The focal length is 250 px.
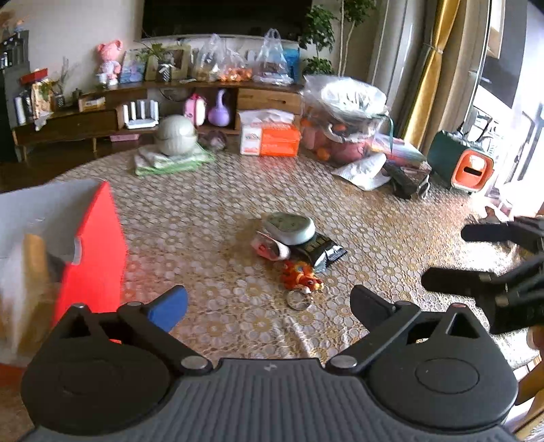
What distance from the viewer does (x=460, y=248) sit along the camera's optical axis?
15.55 inches

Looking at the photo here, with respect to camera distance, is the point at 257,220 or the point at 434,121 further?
the point at 434,121

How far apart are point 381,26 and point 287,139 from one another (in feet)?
5.002

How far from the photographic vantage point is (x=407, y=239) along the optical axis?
1.295ft

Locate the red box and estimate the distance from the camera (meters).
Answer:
[92,252], 0.185 meters

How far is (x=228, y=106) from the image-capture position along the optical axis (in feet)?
5.099

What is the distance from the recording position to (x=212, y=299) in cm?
26.6

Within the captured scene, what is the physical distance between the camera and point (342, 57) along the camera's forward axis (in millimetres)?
1438

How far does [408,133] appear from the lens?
56.82 inches

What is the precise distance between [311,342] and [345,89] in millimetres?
494

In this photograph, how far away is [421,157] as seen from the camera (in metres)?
0.638

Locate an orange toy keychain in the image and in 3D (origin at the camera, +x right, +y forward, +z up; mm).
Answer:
[301, 275], at (37, 288, -56)

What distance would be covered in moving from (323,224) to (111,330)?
353mm

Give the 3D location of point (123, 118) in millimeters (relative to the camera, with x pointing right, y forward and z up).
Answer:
(-1040, 1480, 767)

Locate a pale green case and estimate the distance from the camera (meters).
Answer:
(290, 228), 0.316 meters

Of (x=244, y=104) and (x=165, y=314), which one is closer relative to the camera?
(x=165, y=314)

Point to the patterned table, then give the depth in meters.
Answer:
(211, 211), 0.387 meters

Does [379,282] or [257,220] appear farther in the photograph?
[257,220]

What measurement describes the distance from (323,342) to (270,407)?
21.9 centimetres

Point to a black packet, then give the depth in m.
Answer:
(321,250), 0.303 m

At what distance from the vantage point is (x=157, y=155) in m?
0.483

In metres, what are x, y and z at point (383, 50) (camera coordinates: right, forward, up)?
(0.766, 1.287, 1.191)
